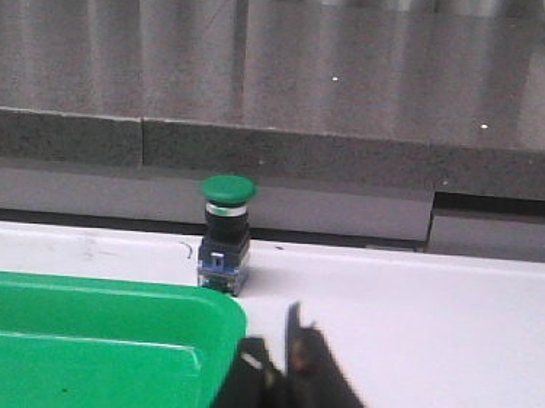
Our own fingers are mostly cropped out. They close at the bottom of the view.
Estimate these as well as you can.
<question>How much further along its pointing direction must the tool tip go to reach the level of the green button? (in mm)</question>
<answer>344 millimetres</answer>
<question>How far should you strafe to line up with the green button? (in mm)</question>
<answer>31 millimetres left</answer>
